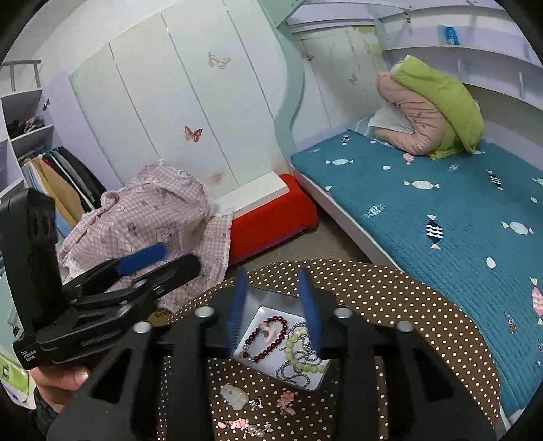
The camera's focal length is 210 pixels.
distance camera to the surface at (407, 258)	54 centimeters.
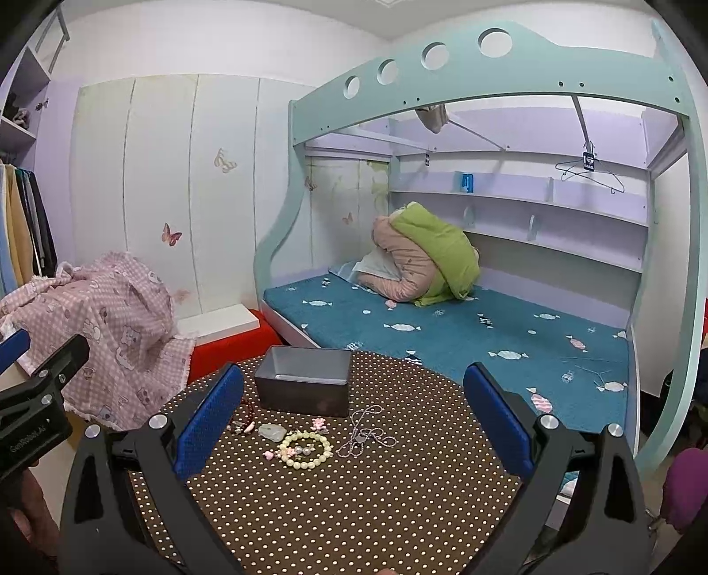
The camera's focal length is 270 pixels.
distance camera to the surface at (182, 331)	122 centimeters.
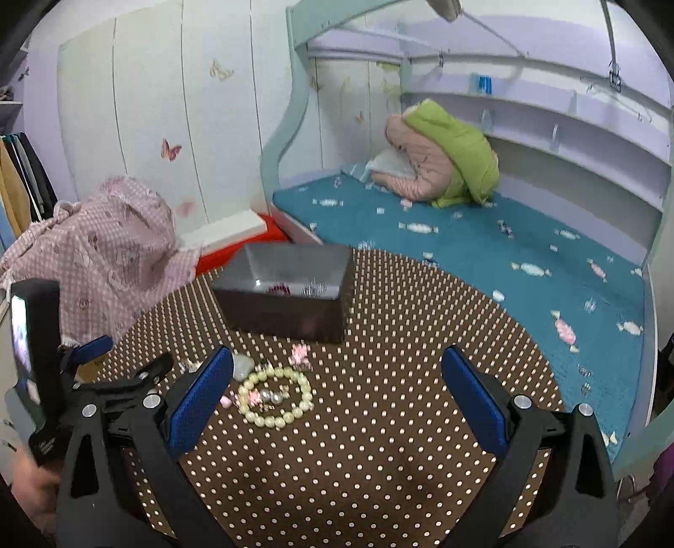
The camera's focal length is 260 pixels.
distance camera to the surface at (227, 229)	128 centimeters.
